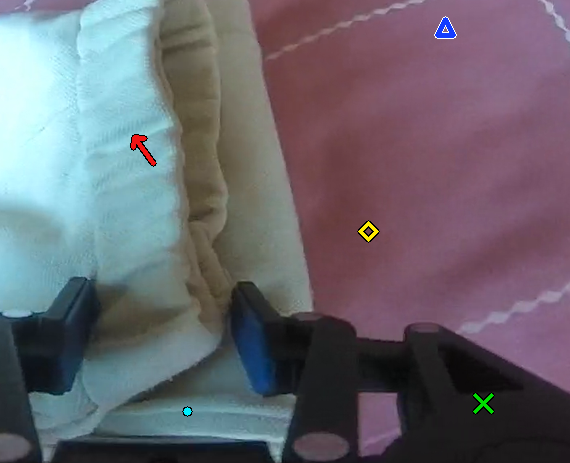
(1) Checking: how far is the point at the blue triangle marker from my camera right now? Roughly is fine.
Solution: 0.22 metres
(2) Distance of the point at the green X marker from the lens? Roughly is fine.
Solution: 0.07 metres
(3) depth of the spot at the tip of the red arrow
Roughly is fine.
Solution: 0.16 metres
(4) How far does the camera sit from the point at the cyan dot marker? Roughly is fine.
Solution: 0.14 metres
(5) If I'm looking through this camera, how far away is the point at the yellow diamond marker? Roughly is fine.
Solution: 0.19 metres
